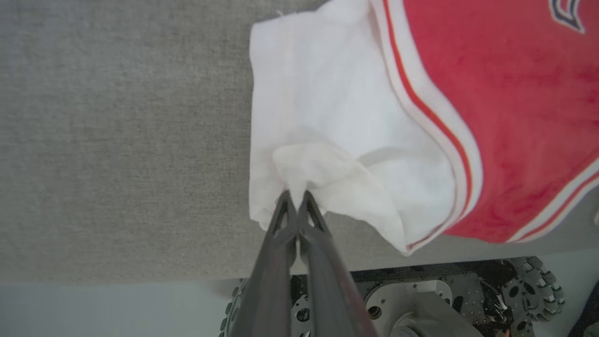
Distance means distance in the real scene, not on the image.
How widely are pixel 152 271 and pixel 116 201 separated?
0.057 meters

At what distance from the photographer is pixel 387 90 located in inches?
4.61

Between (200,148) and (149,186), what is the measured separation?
1.61 inches

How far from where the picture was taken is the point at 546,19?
4.41 inches

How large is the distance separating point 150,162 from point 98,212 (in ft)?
0.172

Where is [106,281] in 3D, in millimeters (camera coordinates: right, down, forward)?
(-140, 87, 160)

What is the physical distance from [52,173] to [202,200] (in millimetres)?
90

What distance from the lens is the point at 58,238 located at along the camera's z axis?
14.3 centimetres

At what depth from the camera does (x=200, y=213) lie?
0.463 feet

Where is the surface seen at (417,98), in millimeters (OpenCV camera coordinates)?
(60, -33, 116)

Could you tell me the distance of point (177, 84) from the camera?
0.384ft

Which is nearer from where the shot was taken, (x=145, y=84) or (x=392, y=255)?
(x=145, y=84)

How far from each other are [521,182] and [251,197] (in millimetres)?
168

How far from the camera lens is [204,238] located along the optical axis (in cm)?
14.8

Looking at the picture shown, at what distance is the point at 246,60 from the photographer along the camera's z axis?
115 mm

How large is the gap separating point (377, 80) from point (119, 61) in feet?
0.434

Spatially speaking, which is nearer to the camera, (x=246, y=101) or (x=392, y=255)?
(x=246, y=101)

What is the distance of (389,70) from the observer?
0.115 metres

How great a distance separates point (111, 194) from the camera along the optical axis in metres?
0.135

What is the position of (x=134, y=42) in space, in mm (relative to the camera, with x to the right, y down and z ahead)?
(-83, -60, 111)
